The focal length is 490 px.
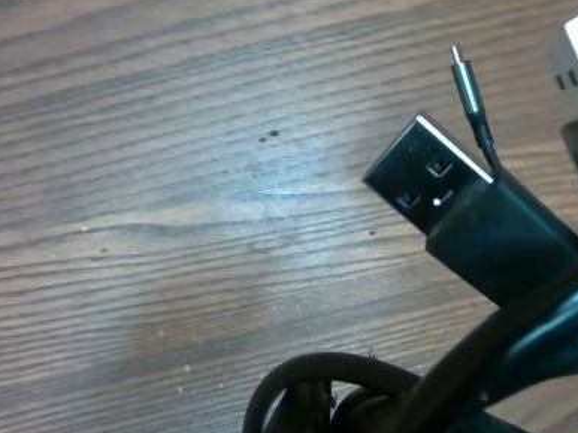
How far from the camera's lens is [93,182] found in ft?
0.855

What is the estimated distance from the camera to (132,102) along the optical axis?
0.876ft

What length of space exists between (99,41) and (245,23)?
77 millimetres

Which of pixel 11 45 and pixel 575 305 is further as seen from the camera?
pixel 11 45

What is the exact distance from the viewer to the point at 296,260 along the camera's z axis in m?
0.270

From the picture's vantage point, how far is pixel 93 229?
0.258 meters

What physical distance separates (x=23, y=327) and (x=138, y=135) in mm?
108

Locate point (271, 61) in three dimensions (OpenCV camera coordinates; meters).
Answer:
(-0.009, -0.088, 0.279)

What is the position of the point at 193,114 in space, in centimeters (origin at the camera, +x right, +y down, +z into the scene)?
(-5.0, -5.5, 27.1)

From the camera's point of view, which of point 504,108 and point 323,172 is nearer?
point 323,172

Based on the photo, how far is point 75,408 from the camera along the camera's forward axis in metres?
0.249

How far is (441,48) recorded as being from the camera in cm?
29.5

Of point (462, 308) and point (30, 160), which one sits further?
point (462, 308)

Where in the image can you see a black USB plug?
(436, 187)

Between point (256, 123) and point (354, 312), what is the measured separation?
11.9 centimetres

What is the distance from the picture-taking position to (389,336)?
10.74 inches

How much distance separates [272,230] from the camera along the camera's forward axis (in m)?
0.270

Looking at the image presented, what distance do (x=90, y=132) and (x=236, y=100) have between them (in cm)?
7.6
